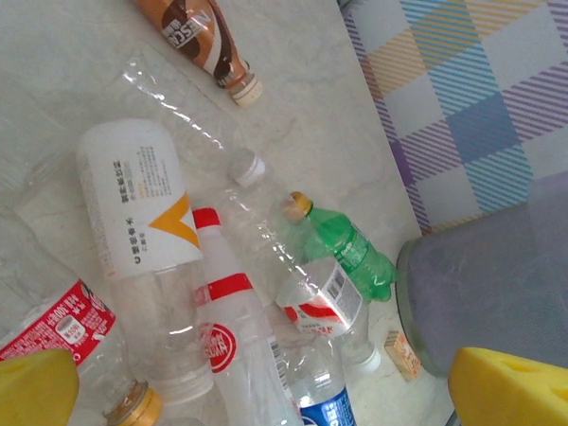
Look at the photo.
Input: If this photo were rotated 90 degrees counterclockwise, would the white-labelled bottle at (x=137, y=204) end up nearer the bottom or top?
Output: bottom
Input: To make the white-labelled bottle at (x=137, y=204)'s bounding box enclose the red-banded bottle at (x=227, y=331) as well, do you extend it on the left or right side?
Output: right
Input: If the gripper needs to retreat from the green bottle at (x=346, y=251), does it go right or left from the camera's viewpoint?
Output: left
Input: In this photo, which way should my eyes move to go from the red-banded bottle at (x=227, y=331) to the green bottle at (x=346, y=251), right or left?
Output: right
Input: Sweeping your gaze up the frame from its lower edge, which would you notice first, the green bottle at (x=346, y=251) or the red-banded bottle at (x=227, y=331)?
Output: the red-banded bottle
